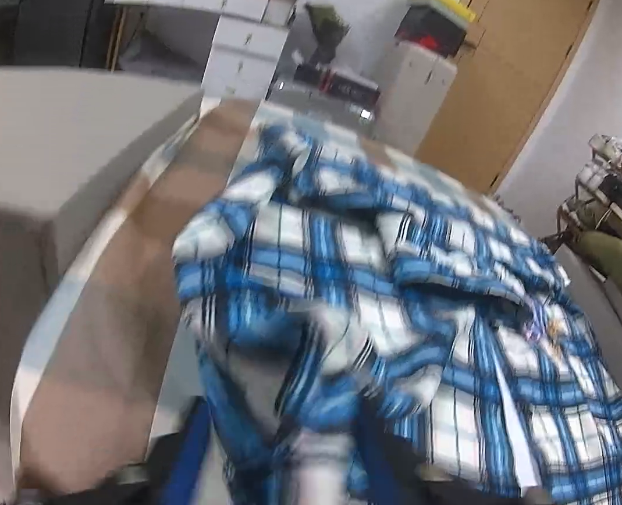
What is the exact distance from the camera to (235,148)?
402 millimetres

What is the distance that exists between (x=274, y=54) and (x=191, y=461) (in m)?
1.730

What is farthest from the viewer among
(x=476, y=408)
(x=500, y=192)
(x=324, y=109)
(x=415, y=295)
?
(x=500, y=192)

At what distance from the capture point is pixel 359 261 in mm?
287

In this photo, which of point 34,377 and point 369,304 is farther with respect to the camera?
point 369,304

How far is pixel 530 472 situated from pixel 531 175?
2.474 m

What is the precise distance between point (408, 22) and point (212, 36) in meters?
1.005

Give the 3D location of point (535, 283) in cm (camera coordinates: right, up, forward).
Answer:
(29.5, -2.7, 41.0)

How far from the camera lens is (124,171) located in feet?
0.777

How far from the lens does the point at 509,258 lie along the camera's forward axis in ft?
1.369

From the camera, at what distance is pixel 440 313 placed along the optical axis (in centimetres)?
27.6

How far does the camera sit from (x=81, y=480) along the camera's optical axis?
0.101m

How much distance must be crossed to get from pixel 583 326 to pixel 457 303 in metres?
0.308

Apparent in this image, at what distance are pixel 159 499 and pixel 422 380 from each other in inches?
6.91

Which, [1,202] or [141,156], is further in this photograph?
[141,156]

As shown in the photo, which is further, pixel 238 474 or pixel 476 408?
pixel 476 408

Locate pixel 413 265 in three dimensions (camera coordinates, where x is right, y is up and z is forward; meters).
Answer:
(0.087, -0.009, 0.297)

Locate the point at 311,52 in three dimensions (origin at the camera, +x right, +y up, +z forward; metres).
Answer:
(0.021, 1.103, 1.758)

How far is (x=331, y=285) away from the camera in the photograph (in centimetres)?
25.1

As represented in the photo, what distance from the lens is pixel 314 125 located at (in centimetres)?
63.4

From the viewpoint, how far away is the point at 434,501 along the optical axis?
0.064 metres

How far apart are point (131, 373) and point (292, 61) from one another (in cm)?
174.6

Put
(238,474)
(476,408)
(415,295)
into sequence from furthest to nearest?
(415,295), (476,408), (238,474)
